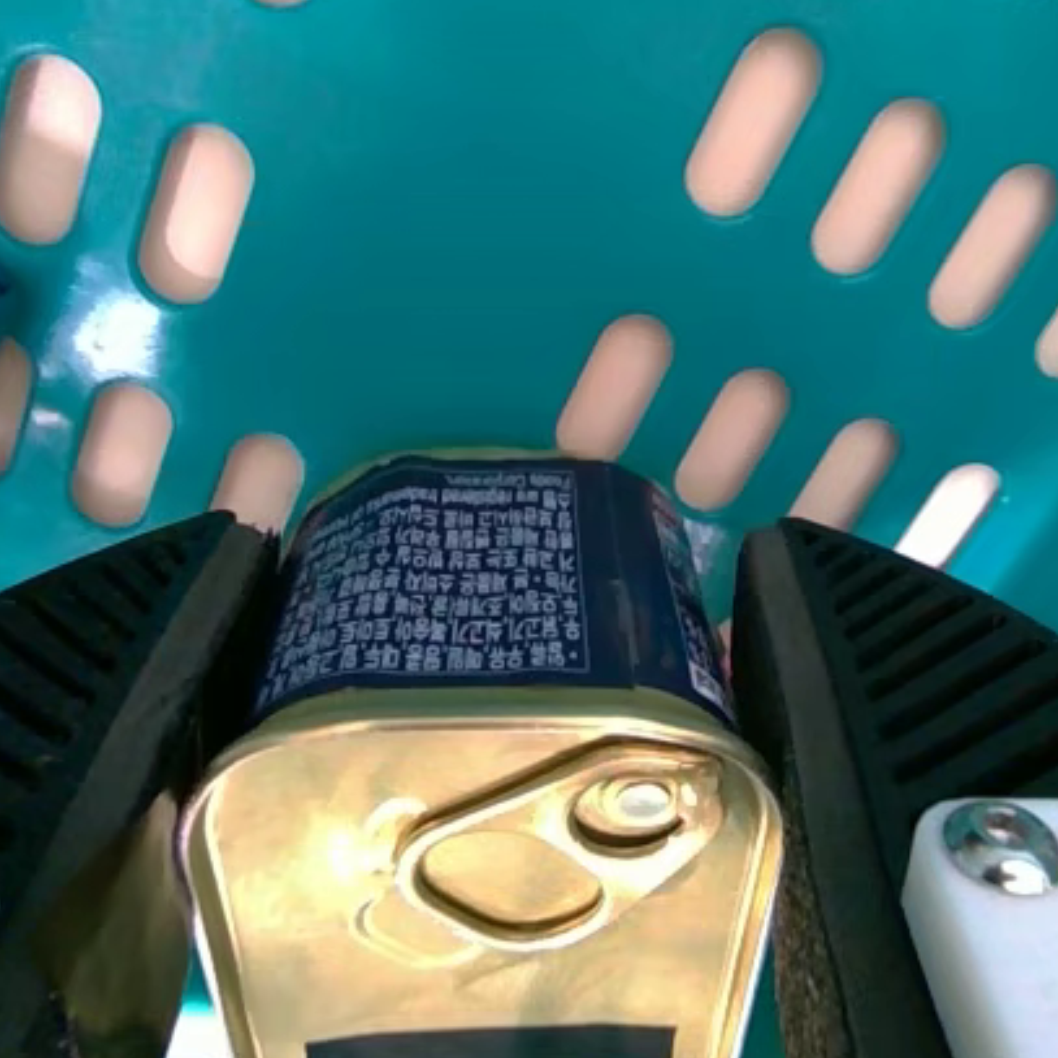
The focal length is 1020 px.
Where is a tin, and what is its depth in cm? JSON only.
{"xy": [482, 853], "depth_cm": 9.8}
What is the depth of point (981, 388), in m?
0.138
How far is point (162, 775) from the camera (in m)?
0.086
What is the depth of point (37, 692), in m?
0.088
